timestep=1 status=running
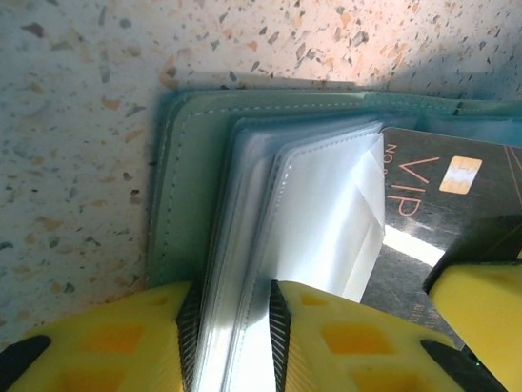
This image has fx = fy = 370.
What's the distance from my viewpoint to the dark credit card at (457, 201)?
10.5 centimeters

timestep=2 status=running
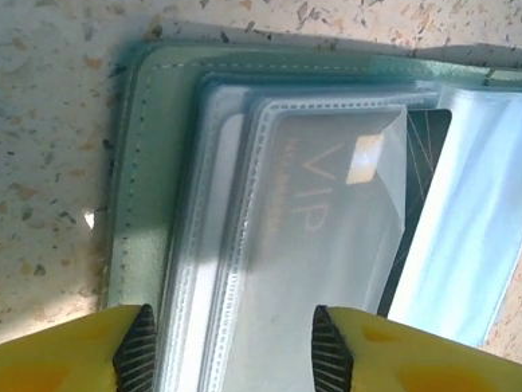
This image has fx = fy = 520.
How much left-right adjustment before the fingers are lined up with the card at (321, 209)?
1.8 centimeters right

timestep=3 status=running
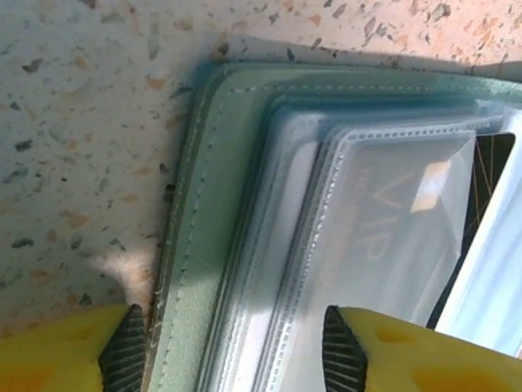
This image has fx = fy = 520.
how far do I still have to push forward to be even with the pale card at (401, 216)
1.7 centimeters

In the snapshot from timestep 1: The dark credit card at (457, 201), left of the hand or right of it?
right

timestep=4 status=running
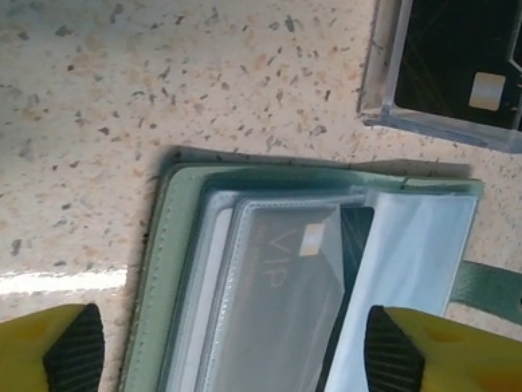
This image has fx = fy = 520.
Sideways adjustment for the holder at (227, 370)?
0.2 centimeters left

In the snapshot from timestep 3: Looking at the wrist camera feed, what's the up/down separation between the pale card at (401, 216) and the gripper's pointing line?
1.3 centimeters up

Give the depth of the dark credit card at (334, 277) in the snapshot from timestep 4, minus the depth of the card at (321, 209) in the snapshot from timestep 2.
6.8 centimeters

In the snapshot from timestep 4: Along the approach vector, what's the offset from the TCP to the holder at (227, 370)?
4.3 centimeters

